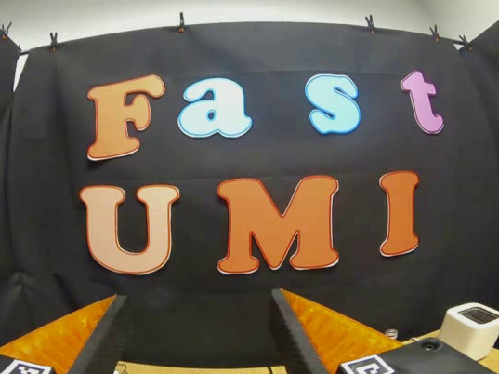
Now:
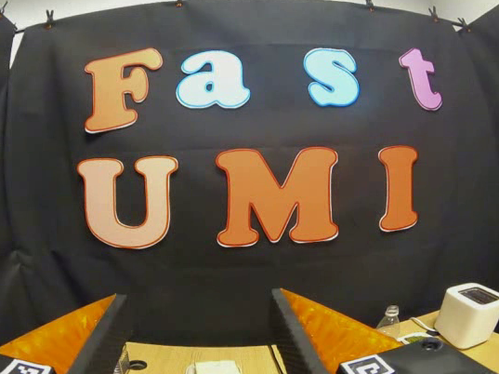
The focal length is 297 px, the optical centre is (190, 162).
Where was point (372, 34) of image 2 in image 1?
[373, 58]
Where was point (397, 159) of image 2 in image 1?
[398, 185]
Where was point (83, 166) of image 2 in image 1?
[85, 193]
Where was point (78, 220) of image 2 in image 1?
[80, 245]
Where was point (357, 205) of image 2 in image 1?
[357, 231]
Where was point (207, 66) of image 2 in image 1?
[209, 94]
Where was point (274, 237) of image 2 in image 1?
[275, 264]
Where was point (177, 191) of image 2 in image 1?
[178, 219]
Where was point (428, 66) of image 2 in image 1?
[430, 88]
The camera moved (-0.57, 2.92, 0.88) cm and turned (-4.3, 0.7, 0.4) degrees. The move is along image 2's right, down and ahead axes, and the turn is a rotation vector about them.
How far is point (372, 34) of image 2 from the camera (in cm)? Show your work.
Same point in image 1: (373, 58)
Lens distortion: too large to triangulate
Depth ≈ 89.5 cm
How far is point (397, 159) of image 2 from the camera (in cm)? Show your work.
Same point in image 1: (398, 185)
Lens distortion: too large to triangulate
Depth ≈ 83.2 cm
